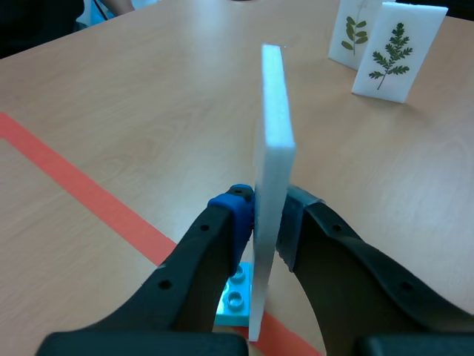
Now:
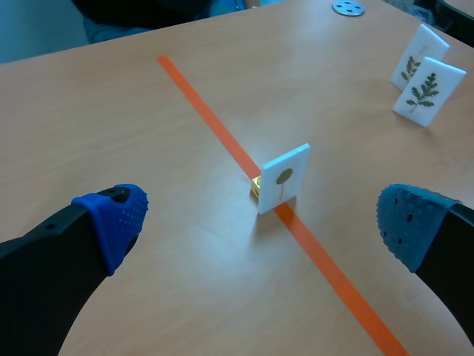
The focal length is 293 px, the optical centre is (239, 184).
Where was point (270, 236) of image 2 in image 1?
out of view
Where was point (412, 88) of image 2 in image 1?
[374, 54]
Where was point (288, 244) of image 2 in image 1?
out of view
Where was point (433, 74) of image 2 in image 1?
[400, 25]
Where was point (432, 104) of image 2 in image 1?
[407, 68]
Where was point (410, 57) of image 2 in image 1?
[348, 18]
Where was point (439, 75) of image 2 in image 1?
[409, 23]
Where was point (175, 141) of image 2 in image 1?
[15, 258]
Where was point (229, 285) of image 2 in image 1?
out of view
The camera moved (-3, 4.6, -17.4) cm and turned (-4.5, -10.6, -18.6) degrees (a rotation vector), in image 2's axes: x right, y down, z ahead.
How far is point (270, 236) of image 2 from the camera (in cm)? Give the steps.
Same point in image 1: out of view, so can't triangulate
Depth ≈ 31.7 cm
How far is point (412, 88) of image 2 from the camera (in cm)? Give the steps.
Same point in image 1: (374, 54)
Lens distortion: small
Corrected for the turn = (374, 54) rotated by (4.5, 10.6, 18.6) degrees = (499, 75)
Shift in x = 499 - 412 = 87 px
Pixels from centre = 499 - 239 = 260 px
Depth = (focal length × move right - pixels from centre × move ahead) / shift = (293 × (-3) - 260 × (-17.4)) / 87 = (-879 - (-4524)) / 87 = 3645 / 87 = 41.9 cm
